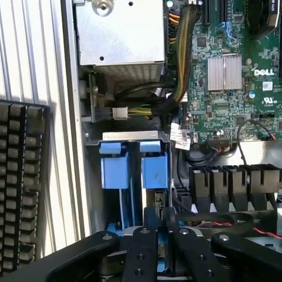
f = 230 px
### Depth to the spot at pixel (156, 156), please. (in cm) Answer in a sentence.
The spot at pixel (156, 156) appears at a camera distance of 19.0 cm.

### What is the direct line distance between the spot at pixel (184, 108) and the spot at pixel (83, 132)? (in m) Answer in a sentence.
From the spot at pixel (184, 108) to the spot at pixel (83, 132) it is 0.133 m.

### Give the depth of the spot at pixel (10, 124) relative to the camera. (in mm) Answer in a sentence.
The estimated depth of the spot at pixel (10, 124) from the camera is 316 mm.

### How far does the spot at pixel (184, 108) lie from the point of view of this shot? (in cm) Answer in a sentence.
The spot at pixel (184, 108) has a depth from the camera of 26.7 cm.

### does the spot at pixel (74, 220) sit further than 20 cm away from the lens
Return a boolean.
True

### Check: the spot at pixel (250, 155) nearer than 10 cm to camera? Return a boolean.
False

